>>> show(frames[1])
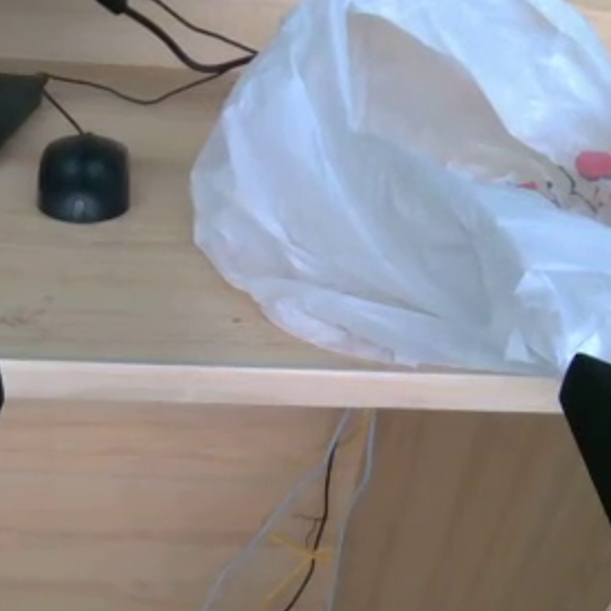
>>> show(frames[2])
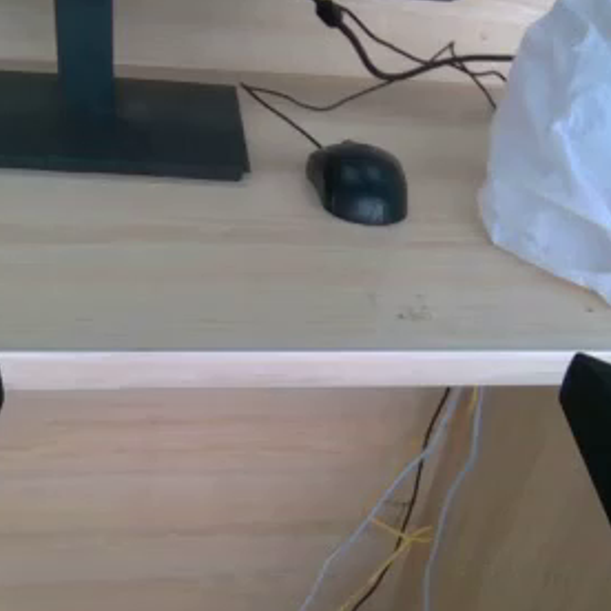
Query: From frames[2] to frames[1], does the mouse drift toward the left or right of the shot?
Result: left
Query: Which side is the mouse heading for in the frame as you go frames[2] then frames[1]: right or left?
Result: left
